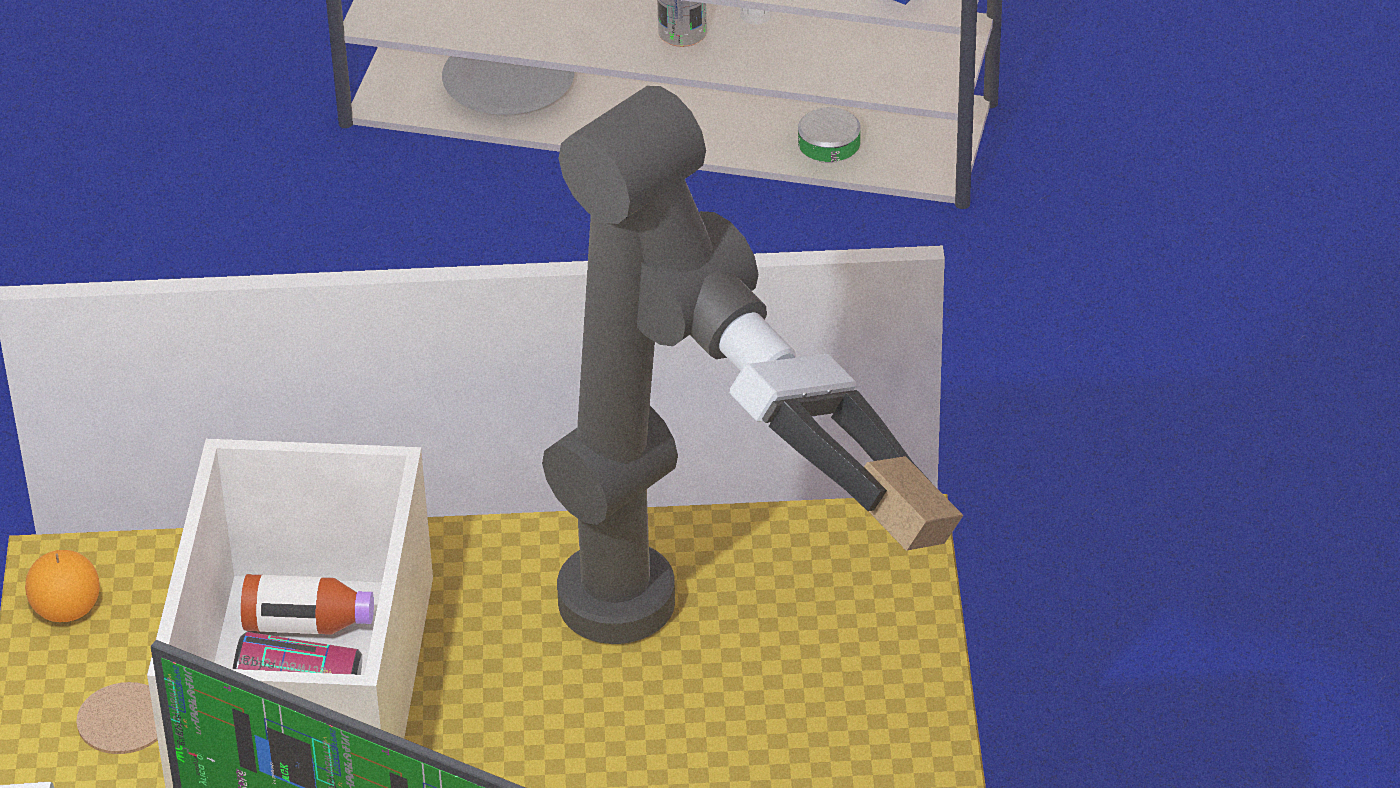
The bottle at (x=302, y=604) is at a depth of 366 cm.
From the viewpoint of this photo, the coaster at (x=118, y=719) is 362 cm away.
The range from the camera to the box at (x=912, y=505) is 325 cm.
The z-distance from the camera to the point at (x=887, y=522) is 326 cm.
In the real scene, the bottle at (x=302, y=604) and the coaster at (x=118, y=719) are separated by 20 cm, point to point.
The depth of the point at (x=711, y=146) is 538 cm.
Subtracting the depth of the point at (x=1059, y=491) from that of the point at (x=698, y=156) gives -158 cm.
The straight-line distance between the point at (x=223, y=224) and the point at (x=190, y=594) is 181 cm.
